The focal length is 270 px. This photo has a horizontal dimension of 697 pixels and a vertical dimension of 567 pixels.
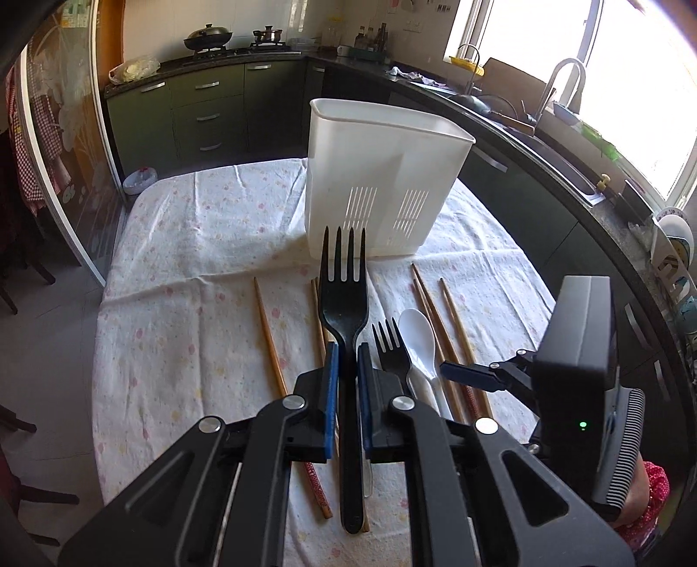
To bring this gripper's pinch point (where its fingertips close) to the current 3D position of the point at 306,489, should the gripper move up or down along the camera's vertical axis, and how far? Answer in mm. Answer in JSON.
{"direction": "down", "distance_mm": 118}

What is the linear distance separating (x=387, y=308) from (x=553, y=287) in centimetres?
59.7

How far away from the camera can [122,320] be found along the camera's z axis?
20.5 centimetres

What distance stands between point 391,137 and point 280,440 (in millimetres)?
205

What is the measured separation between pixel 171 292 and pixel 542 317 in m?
0.460

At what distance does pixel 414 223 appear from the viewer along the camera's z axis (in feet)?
0.896

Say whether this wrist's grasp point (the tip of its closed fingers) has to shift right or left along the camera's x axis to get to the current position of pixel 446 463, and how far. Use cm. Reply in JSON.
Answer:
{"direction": "right", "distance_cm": 2.6}

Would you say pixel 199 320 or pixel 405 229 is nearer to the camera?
pixel 199 320

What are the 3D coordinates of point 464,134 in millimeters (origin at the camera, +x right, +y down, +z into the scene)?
(114, -147, 212)

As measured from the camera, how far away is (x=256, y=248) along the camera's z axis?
28.8 centimetres

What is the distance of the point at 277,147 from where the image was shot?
5.721 ft

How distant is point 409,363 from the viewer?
22.5 centimetres

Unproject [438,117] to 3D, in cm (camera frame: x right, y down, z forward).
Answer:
(9.7, -17.7, 22.9)

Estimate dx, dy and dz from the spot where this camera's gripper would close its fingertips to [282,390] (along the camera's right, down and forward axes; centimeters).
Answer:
(-5.0, 4.8, 6.8)

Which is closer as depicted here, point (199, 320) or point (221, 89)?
point (199, 320)

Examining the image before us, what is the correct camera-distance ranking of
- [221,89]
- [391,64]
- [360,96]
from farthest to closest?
1. [391,64]
2. [221,89]
3. [360,96]

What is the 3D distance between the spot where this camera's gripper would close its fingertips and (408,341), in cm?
13.3

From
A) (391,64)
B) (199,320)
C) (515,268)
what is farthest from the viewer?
(391,64)

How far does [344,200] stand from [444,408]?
0.207m

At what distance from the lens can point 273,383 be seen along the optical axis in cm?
20.6

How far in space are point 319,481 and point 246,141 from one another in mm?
1939

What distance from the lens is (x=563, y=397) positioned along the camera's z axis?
64 mm

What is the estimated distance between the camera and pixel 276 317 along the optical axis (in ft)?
0.799

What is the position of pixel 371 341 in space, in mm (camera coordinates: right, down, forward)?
(23, 51, 244)

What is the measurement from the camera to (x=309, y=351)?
0.753ft

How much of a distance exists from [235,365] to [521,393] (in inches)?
8.98

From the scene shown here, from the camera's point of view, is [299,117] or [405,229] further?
[299,117]
